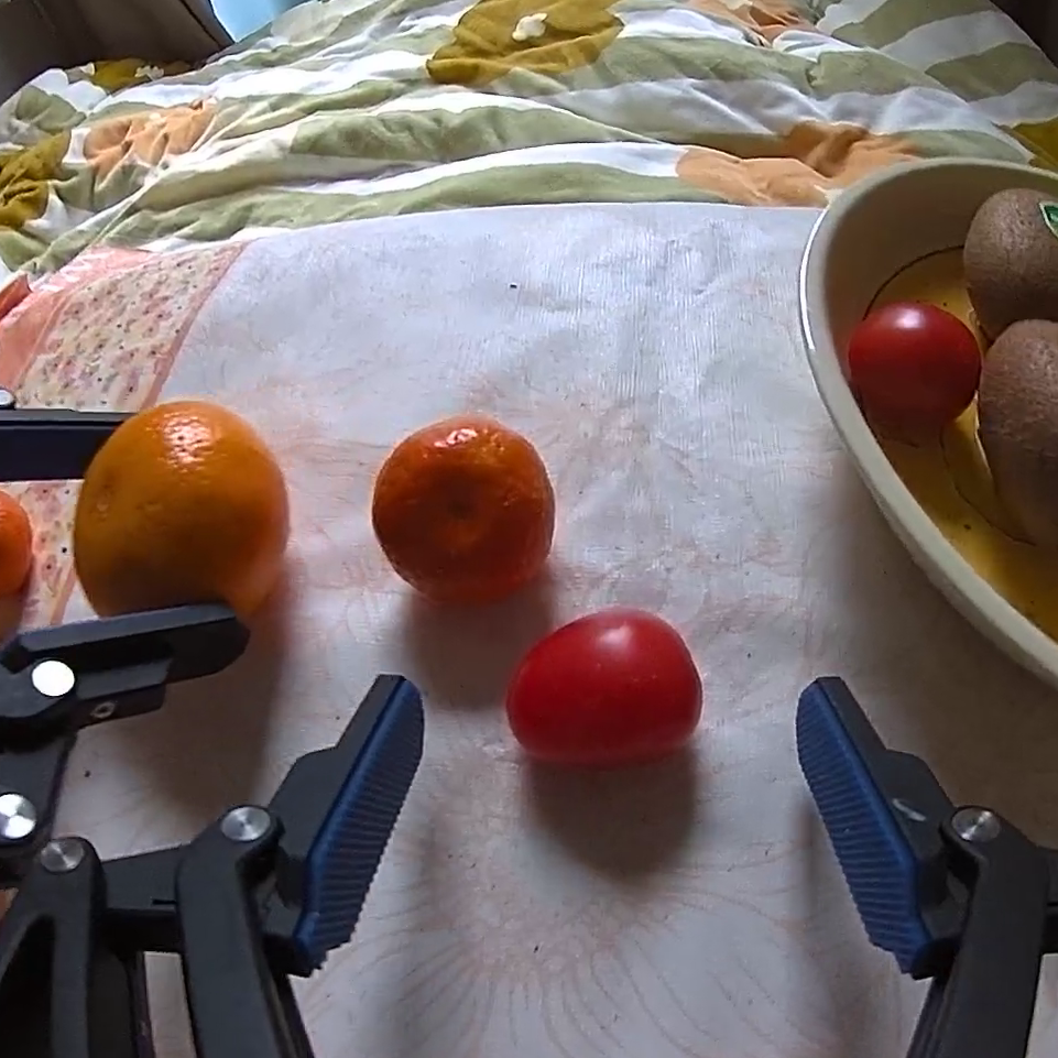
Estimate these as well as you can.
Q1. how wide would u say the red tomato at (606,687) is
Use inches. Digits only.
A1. 1.4

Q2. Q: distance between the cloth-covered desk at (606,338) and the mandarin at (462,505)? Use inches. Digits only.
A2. 3.2

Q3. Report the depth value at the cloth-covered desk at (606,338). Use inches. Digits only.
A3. 7.4

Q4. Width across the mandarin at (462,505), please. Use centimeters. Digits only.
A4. 3.7

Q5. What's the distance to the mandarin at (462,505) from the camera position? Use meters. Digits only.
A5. 0.128

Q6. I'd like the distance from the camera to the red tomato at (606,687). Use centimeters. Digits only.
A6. 10.9

